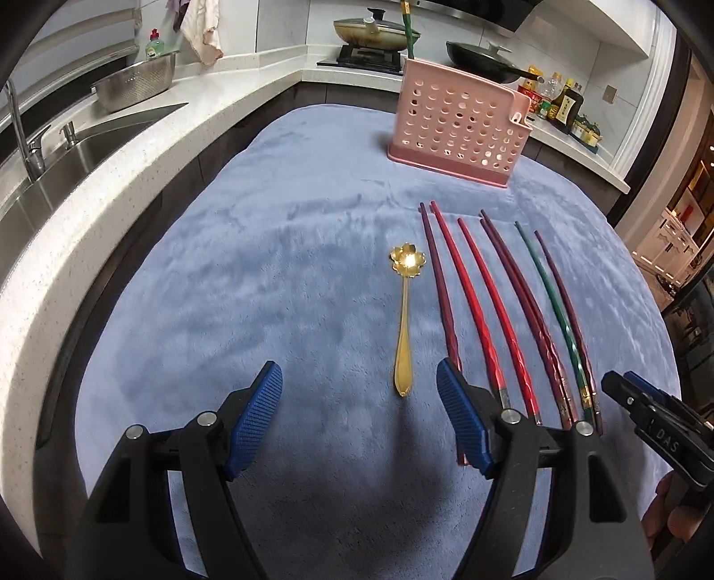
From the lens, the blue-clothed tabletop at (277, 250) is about 20.7 centimetres away.
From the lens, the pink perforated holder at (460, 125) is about 28.3 centimetres away.
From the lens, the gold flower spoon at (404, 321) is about 18.6 centimetres away.
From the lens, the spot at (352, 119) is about 43.6 centimetres away.
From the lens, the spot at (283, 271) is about 19.6 centimetres away.
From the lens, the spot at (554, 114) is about 81.0 centimetres away.
